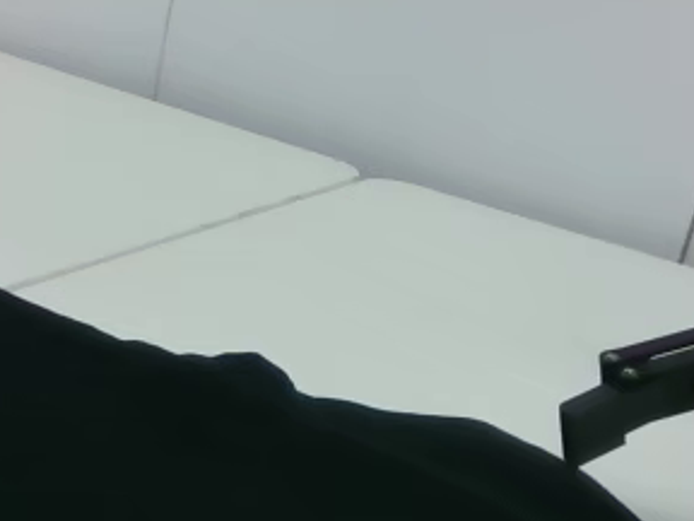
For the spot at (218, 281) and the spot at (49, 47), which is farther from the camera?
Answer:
The spot at (49, 47)
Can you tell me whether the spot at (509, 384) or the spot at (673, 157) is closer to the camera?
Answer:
The spot at (509, 384)
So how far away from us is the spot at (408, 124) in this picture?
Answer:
939 millimeters
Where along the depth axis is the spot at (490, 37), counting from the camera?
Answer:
909 millimeters
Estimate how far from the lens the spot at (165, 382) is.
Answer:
529 millimeters
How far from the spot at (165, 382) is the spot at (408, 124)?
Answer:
442 millimeters
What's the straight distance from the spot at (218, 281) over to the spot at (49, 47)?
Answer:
404 millimeters
